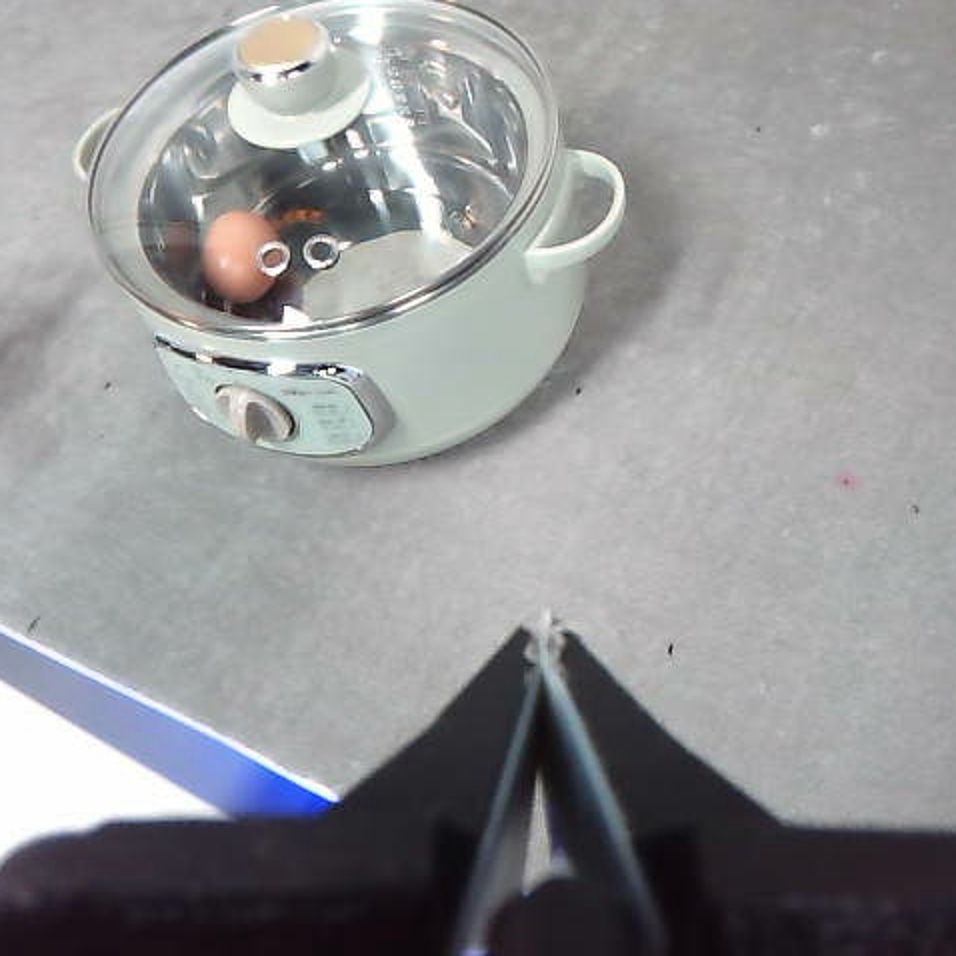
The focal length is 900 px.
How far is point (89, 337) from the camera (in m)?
0.587
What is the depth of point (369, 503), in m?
0.505
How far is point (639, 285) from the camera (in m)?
0.556
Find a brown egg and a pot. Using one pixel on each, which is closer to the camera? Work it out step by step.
Brown egg: pixel (241, 255), depth: about 48.7 cm
Pot: pixel (439, 337), depth: about 41.9 cm
Depths: 41.9 < 48.7
Closer to the camera: pot
